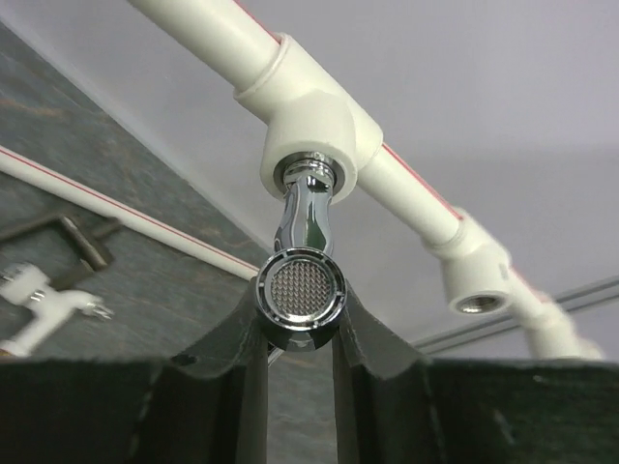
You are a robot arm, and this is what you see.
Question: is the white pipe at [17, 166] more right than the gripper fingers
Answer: no

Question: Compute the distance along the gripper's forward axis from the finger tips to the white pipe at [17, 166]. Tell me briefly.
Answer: Around 250 millimetres forward.

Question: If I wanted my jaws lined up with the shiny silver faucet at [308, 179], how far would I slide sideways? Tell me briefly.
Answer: Close to 2 millimetres to the right.

